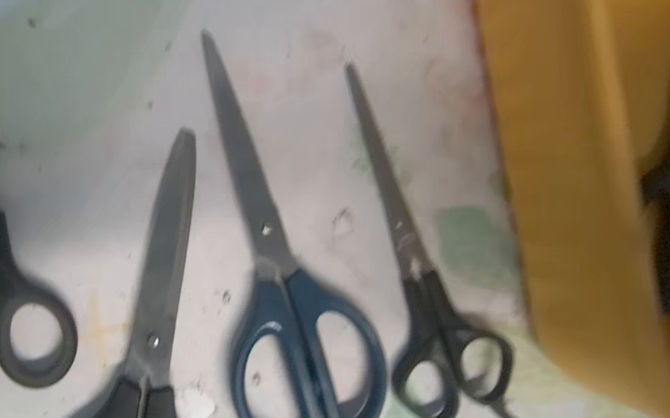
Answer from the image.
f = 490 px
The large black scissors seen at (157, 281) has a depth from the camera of 192 mm.
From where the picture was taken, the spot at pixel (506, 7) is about 229 mm away.
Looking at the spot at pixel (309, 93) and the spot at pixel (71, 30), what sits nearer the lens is the spot at pixel (71, 30).
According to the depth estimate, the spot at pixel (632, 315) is 210 mm from the camera.
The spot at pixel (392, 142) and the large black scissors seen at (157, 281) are 119 mm apart.
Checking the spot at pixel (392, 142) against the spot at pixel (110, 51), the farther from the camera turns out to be the spot at pixel (392, 142).
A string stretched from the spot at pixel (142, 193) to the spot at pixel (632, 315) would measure 181 mm.
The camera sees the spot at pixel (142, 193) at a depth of 190 mm.
